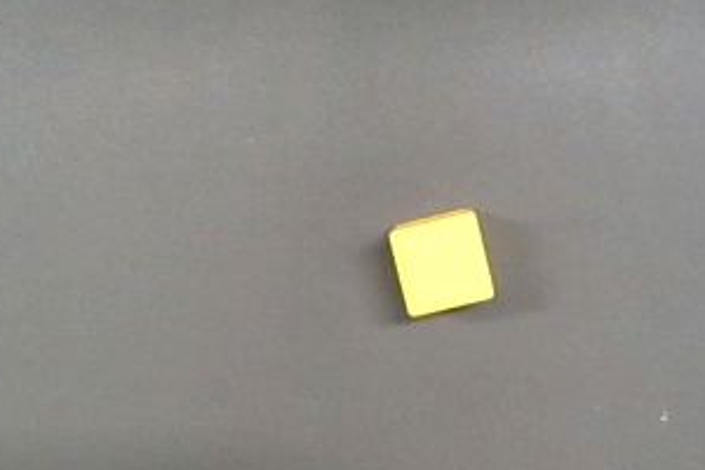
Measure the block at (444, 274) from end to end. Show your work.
True size ≈ 5.3 cm
Endpoints: (431, 216), (452, 307)
Size in the image = √((452 − 431)² + (307 − 216)²) = 93 px
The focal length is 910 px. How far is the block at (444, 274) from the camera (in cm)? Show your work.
Distance = focal length × true size / size in the image = 910 × 5.3 / 93 = 51.9 cm
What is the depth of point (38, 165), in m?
0.566
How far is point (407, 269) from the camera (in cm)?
51.1
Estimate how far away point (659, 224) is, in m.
0.551
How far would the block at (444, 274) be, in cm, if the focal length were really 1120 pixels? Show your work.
Distance = focal length × true size / size in the image = 1120 × 5.3 / 93 = 63.8 cm
